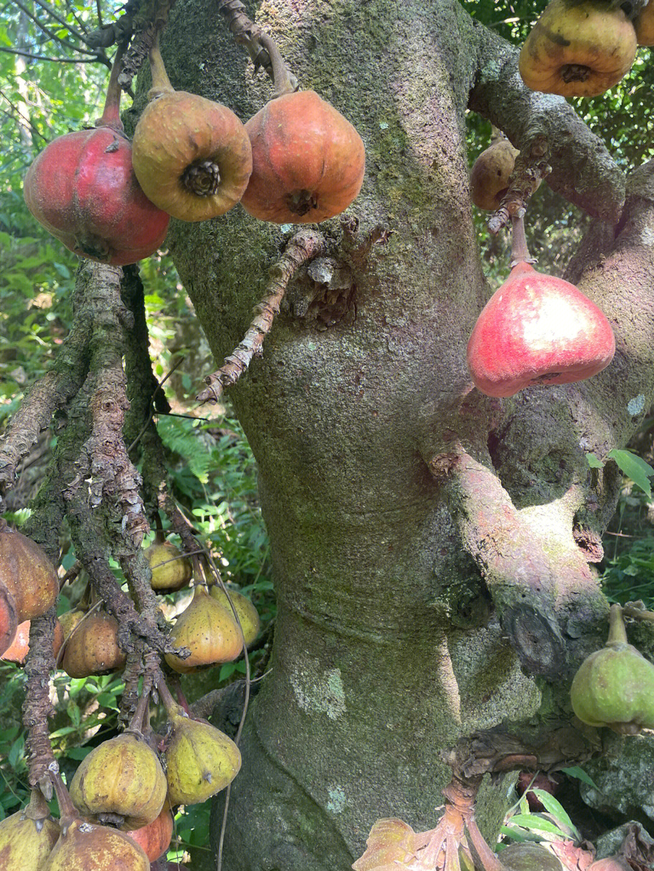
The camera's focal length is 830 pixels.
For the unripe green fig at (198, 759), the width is 1.9 inches.
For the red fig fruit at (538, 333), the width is 2.6 inches.
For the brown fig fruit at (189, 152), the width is 1.8 inches.
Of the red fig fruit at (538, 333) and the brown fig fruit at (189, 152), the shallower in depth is the brown fig fruit.
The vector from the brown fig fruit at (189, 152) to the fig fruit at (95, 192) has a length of 1.7 inches.
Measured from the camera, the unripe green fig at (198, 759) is 15.9 inches away.
